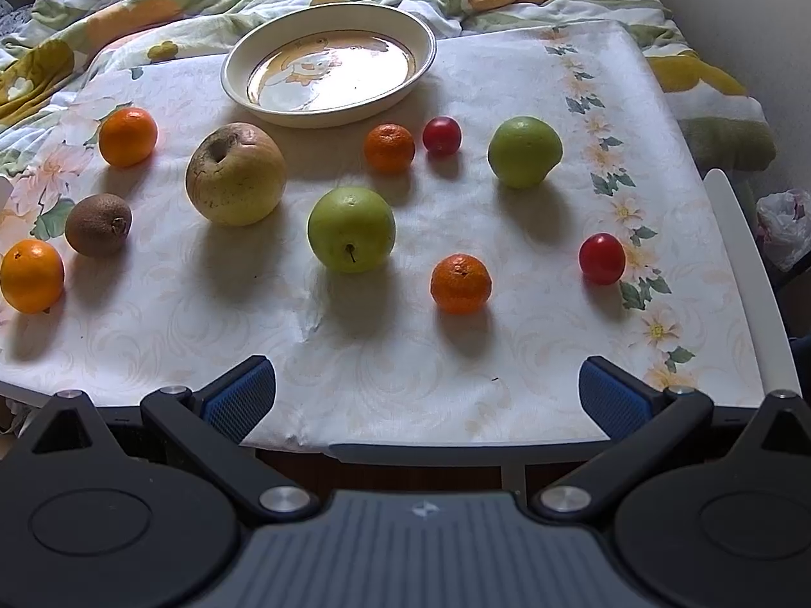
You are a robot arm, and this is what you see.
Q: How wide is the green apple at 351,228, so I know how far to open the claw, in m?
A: Approximately 0.053 m.
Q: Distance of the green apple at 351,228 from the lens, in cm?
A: Roughly 27.6 cm from the viewpoint.
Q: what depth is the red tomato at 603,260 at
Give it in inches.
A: The camera is 11.1 in from the red tomato at 603,260.
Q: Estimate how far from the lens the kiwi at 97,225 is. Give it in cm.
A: I'd say 28.5 cm.
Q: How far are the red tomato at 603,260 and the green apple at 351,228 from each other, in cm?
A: 15.5 cm
